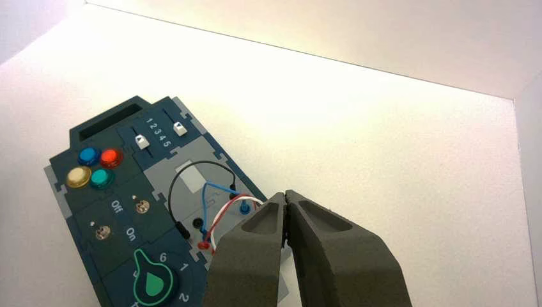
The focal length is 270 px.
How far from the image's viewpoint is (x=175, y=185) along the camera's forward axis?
1.220ft

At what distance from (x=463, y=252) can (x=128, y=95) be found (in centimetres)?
67.7

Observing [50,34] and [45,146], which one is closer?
[45,146]

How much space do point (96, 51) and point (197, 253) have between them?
618mm

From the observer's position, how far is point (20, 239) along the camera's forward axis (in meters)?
0.423

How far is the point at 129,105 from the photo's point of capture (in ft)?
1.467

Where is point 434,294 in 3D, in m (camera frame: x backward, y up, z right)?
(-0.368, -0.191, 0.230)

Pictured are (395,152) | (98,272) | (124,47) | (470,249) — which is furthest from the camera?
(124,47)

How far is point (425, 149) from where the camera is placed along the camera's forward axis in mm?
494

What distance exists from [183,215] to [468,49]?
1.897 ft

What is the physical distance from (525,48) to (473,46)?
7.4 cm

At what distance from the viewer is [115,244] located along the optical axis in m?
0.330

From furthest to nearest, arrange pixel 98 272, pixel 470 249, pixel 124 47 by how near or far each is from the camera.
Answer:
1. pixel 124 47
2. pixel 470 249
3. pixel 98 272

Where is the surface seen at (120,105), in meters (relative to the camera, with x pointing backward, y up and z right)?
(-0.447, 0.082, -0.242)

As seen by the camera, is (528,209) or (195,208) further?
(528,209)

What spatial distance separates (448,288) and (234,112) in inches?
17.95

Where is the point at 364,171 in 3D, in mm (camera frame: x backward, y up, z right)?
(-473, -28, 170)

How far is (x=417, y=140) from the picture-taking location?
505mm

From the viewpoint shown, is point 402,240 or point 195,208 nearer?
point 195,208

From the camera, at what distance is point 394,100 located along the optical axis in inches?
22.07

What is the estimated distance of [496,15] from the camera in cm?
44.8

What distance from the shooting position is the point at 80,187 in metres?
0.370

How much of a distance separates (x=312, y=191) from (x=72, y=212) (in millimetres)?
347
